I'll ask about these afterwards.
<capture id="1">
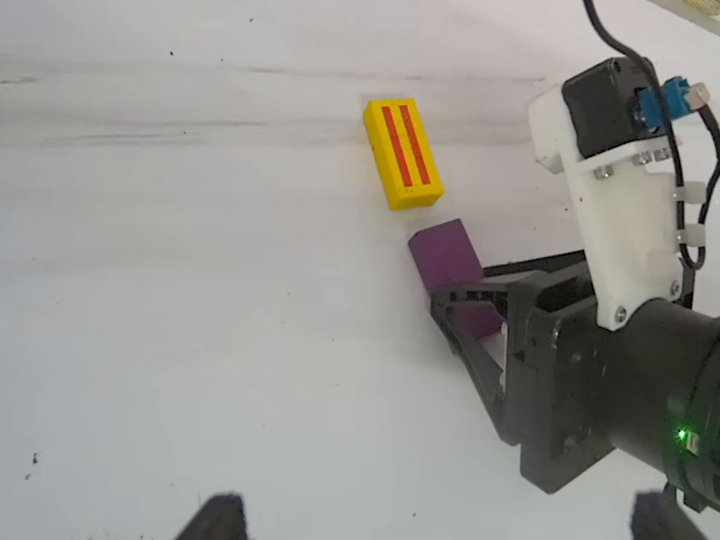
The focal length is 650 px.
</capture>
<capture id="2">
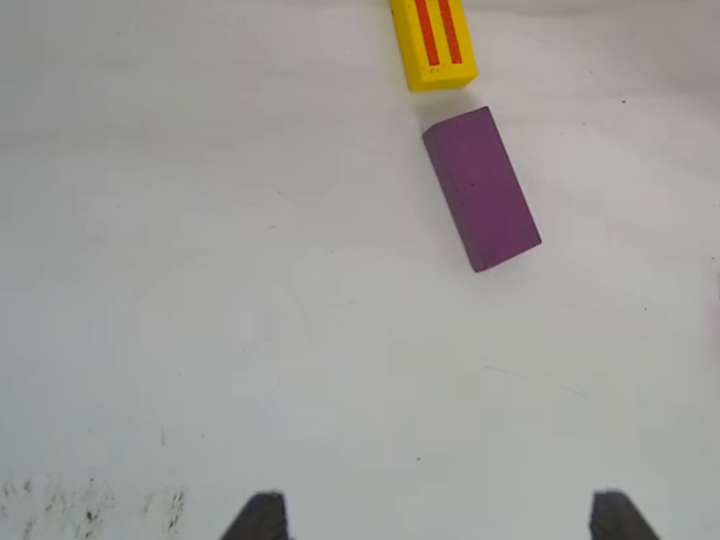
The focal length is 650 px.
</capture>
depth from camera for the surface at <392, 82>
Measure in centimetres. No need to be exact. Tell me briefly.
27cm, roughly.

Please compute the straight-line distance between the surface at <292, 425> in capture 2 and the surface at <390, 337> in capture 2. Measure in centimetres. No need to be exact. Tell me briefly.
Looks like 5cm.

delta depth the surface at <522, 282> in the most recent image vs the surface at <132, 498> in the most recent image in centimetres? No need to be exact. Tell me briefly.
by 5cm

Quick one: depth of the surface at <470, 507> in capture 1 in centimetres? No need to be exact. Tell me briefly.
I'd estimate 31cm.

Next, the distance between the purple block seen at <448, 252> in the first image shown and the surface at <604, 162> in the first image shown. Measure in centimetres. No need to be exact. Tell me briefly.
Roughly 13cm.

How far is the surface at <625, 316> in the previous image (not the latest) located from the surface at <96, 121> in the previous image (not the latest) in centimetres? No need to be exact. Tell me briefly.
Looks like 25cm.

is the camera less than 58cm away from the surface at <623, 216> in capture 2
Yes

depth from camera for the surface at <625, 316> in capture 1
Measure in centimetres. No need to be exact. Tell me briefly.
Maybe 23cm.

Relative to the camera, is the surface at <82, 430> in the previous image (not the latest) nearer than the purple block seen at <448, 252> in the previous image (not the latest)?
Yes

